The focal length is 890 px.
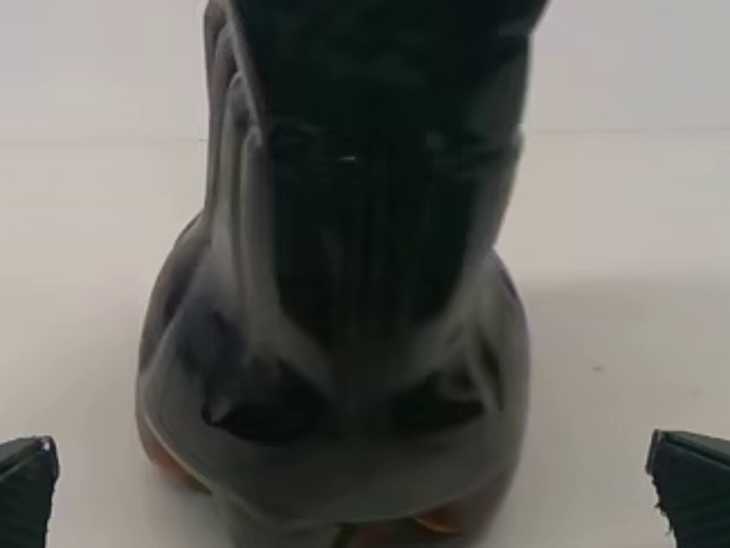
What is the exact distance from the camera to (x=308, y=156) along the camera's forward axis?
0.072 metres

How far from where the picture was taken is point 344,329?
8.3cm

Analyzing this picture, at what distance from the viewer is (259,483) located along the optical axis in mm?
94

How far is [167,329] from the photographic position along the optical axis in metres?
0.099

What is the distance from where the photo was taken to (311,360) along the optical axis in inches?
3.37

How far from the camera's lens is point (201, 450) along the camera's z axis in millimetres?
95

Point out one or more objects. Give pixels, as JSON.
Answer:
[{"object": "bottle", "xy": [342, 241]}]

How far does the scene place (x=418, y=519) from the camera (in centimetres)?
10.7

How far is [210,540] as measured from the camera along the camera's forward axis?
11.5 cm
